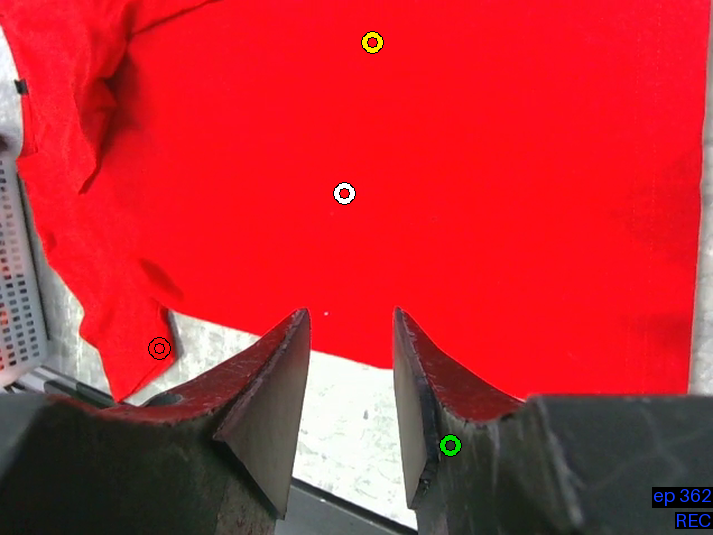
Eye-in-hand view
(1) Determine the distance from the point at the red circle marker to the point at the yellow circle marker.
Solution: About 0.324 metres, straight-line.
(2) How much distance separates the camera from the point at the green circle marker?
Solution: The camera is 0.048 metres from the point at the green circle marker.
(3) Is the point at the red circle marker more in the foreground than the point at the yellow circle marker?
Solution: No
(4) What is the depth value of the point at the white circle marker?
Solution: 0.263 metres.
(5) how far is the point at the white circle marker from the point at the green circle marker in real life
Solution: Around 0.225 metres.
